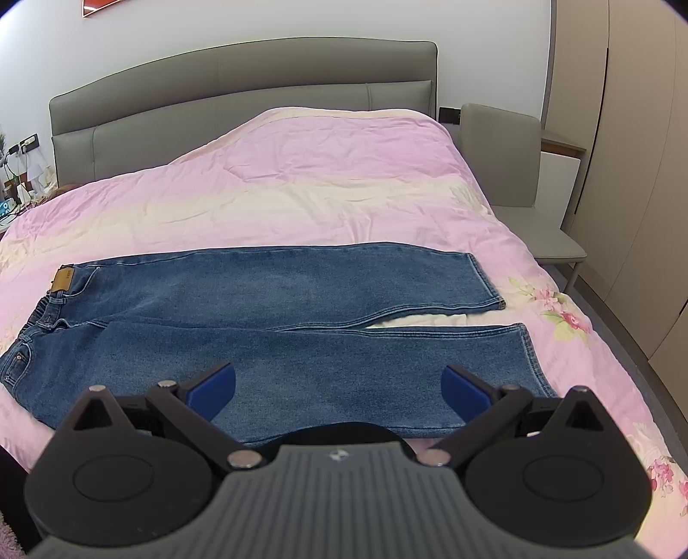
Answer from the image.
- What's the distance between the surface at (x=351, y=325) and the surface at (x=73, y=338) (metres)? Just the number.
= 0.48
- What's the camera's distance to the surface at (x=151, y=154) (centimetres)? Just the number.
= 109
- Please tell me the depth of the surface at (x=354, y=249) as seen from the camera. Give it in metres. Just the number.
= 0.62
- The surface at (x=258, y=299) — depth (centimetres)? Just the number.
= 52
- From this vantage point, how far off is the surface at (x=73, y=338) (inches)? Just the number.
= 16
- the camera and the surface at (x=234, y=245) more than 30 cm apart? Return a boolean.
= true
